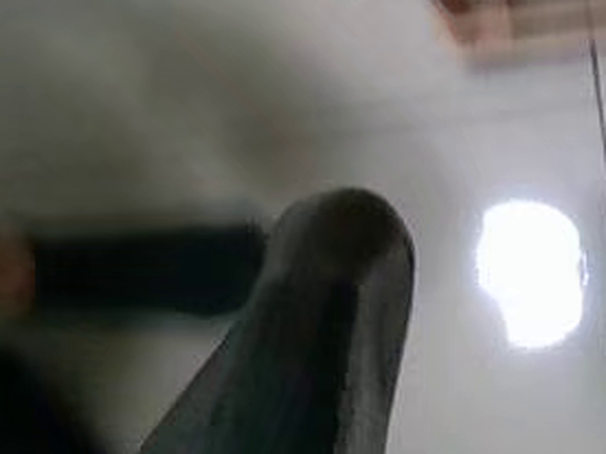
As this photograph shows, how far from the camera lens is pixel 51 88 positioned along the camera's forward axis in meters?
0.890

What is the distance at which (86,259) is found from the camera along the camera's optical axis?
81.4cm

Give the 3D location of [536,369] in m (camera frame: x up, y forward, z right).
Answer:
(-0.108, 0.667, 0.176)

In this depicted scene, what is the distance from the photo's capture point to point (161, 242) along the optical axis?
794 mm

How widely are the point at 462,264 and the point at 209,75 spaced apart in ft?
0.971

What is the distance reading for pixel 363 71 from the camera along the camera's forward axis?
0.739 meters

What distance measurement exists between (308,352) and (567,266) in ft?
2.047

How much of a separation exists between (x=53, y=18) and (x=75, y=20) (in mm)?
22

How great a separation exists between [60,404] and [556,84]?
1.744 ft

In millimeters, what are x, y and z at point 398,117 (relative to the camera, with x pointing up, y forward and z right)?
(90, 726, 78)

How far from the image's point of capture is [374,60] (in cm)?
73.3

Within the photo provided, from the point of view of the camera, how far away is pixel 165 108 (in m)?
0.850

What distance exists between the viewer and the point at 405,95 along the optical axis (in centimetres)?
72.2

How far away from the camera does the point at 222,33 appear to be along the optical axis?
2.671 feet

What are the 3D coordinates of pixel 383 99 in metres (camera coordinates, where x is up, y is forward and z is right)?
(0.105, 0.731, 0.066)

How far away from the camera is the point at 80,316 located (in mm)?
860
